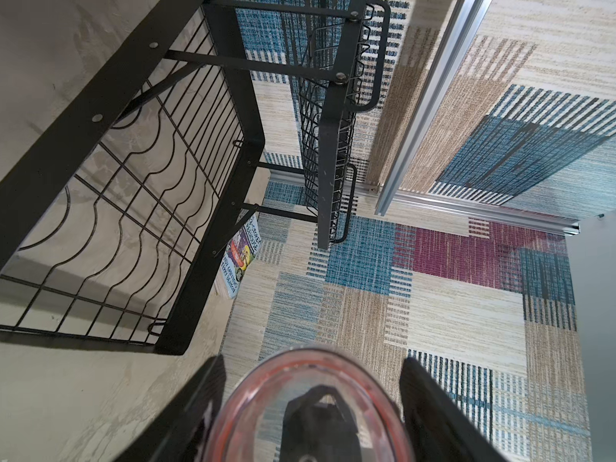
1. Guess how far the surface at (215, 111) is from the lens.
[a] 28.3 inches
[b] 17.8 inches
[b] 17.8 inches
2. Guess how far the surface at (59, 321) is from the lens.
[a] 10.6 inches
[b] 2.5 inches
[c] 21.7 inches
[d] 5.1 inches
[a] 10.6 inches
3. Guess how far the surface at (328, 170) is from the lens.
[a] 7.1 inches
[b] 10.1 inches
[b] 10.1 inches
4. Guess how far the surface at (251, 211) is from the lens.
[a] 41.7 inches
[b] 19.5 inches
[b] 19.5 inches
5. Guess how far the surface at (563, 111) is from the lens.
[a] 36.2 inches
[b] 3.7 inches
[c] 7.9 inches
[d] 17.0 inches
[d] 17.0 inches
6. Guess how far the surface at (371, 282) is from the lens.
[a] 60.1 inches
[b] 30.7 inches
[b] 30.7 inches
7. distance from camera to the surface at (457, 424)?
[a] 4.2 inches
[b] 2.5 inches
[b] 2.5 inches
